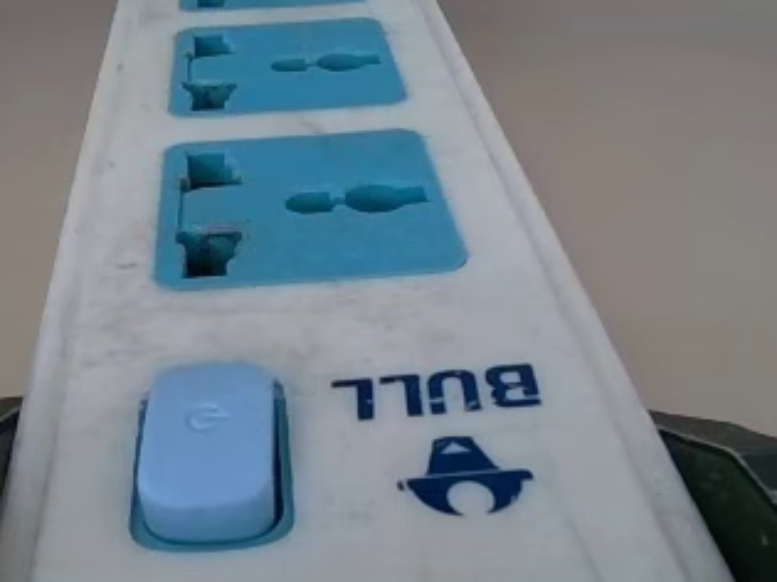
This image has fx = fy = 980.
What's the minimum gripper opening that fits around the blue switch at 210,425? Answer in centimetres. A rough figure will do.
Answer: 1
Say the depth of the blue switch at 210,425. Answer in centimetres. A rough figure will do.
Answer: 7
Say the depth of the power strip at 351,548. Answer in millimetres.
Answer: 70
